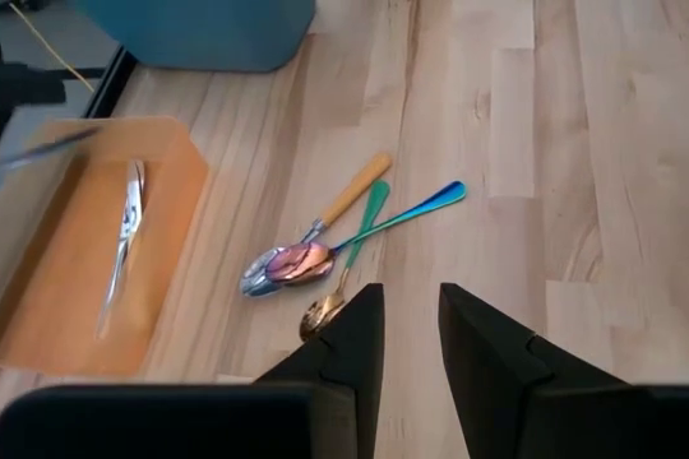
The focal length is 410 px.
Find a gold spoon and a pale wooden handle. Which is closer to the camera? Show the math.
Gold spoon: at (324, 307), depth ~ 35.7 cm
Pale wooden handle: at (378, 165), depth ~ 42.3 cm
Compare the depths: 35.7 < 42.3
Closer: gold spoon
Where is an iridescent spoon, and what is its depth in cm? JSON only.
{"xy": [301, 263], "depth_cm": 36.9}
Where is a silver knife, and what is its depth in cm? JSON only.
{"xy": [137, 186], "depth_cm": 47.0}
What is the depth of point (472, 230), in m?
0.376
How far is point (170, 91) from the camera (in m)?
0.538
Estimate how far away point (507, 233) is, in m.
0.369
